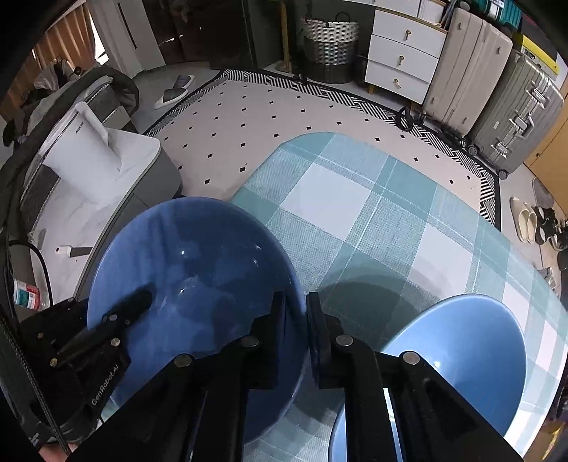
**At which pixel can you see the dark blue bowl, and how far away, in inches?**
column 198, row 263, 7 in

**Point to a dotted rug.**
column 284, row 117

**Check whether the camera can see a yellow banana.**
No.

**At which pixel can you see the lighter blue bowl, and how far away, in inches?**
column 458, row 355, 5 in

